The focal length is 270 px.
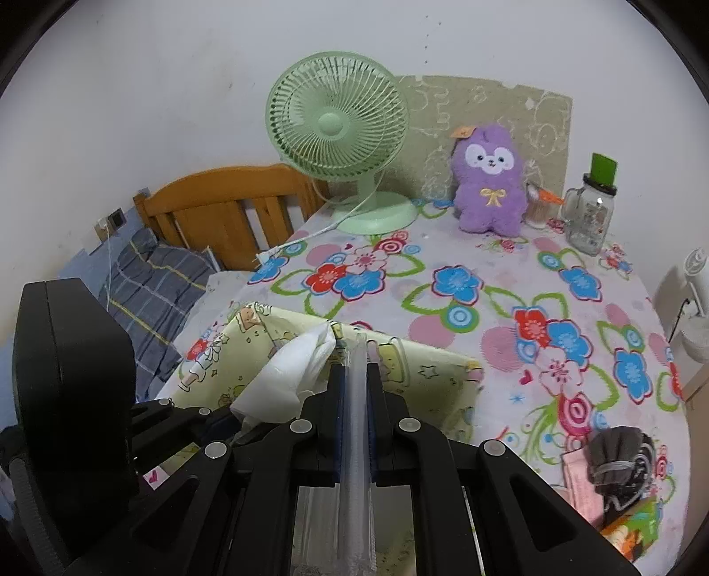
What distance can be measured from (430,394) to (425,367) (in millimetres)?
29

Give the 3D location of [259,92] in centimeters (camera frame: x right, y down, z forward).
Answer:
(-22.6, -51.9, 49.3)

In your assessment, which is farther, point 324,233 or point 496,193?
point 324,233

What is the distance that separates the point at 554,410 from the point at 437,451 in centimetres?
23.4

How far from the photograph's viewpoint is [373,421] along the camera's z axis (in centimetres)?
8.3

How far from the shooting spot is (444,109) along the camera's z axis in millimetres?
422

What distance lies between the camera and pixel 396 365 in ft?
0.617

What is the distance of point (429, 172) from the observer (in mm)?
533

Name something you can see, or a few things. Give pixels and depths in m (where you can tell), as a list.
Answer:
- clear plastic bag (355, 479)
- table (488, 283): 0.346 m
- plush (488, 181): 0.392 m

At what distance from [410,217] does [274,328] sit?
14.39 inches

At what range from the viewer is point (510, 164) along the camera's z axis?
37.8 cm

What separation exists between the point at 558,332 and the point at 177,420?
38.2 centimetres

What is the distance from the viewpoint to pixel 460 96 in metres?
0.389

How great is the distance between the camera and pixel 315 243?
48.4 cm

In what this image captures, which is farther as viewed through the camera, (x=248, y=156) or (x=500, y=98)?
(x=248, y=156)

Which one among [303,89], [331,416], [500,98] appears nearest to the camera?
[331,416]

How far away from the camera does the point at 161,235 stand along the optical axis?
3.237 feet

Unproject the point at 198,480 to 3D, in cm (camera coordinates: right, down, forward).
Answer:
(-3.9, 4.5, 5.1)
